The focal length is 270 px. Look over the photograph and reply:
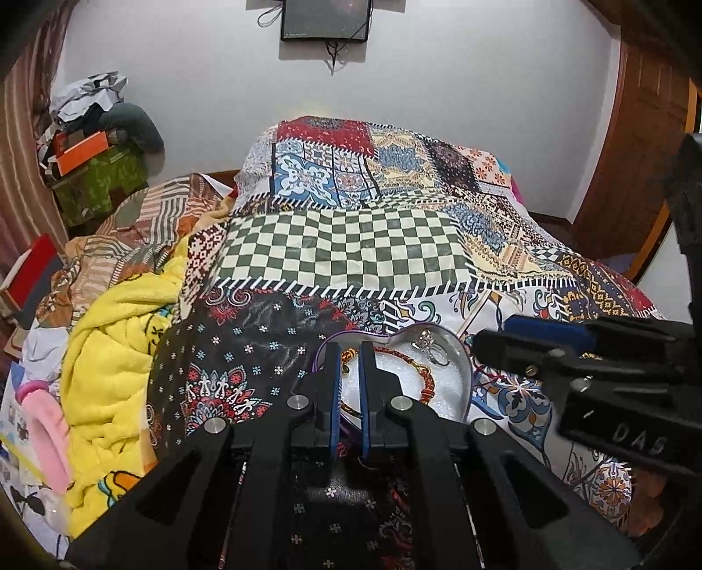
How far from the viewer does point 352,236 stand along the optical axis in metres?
0.277

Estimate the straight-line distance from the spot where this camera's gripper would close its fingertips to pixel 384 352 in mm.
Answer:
49

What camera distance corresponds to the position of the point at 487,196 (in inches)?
24.23

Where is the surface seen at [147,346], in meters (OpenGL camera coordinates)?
(-0.233, -0.073, -0.235)

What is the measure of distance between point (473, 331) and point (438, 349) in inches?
2.47

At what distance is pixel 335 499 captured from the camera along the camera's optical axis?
0.361 ft

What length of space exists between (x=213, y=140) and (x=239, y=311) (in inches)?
54.87

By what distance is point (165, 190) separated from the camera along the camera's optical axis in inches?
27.83

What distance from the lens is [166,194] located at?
0.701 metres

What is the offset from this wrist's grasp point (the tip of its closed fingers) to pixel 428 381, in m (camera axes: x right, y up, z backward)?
(0.048, -0.028, -0.027)

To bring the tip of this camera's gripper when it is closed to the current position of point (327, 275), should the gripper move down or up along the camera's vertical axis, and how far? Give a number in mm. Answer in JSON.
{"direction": "up", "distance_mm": 41}

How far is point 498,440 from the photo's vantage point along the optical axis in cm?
5.7

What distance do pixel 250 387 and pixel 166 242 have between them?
2.118 ft

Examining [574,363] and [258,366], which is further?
[258,366]

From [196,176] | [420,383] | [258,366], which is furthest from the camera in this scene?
[196,176]

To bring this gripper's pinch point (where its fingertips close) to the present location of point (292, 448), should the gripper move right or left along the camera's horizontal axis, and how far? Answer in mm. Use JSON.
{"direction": "left", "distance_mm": 17}

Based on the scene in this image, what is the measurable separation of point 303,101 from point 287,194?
1.025m

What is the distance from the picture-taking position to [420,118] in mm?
1224

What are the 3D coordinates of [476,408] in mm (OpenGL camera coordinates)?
(88, -89, -161)

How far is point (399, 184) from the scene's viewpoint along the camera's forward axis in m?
0.521

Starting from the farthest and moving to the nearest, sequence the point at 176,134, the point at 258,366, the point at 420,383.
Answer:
1. the point at 176,134
2. the point at 258,366
3. the point at 420,383

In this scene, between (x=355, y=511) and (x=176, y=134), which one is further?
(x=176, y=134)

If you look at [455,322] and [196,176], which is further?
[196,176]

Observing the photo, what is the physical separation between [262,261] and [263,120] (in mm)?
1268

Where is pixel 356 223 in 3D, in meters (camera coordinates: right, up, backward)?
(0.005, 0.064, -0.287)

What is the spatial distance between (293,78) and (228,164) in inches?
23.01

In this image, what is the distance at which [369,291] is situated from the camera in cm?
23.9
